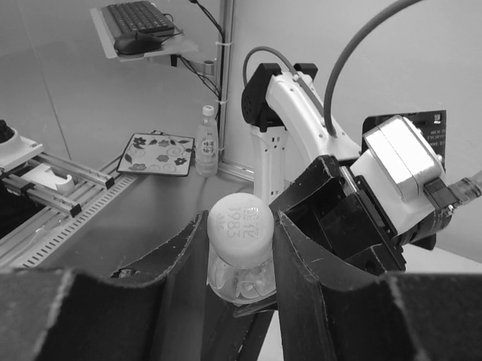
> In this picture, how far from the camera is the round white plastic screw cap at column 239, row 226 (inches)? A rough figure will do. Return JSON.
{"value_in": 5}
